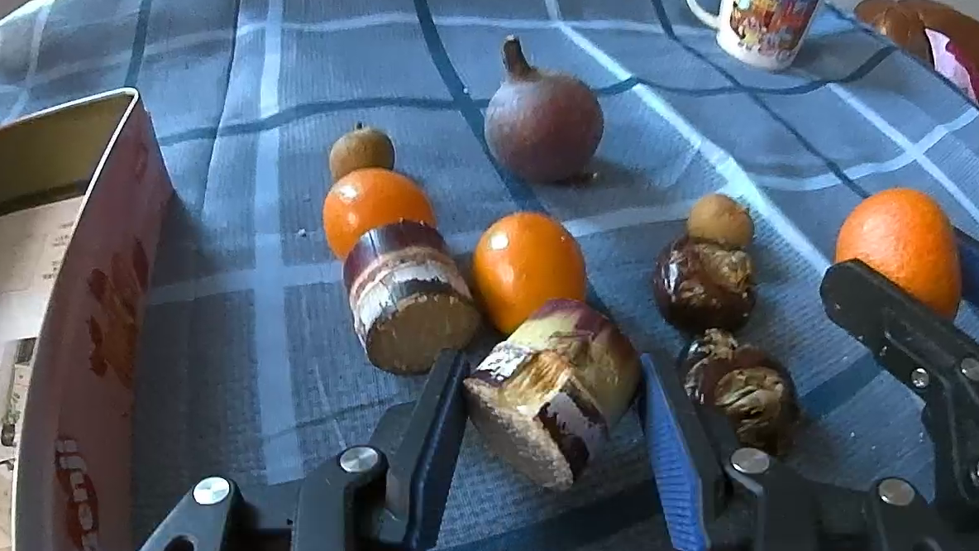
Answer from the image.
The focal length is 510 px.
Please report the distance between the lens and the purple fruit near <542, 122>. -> about 19.2 cm
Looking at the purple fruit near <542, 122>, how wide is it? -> about 4.6 cm
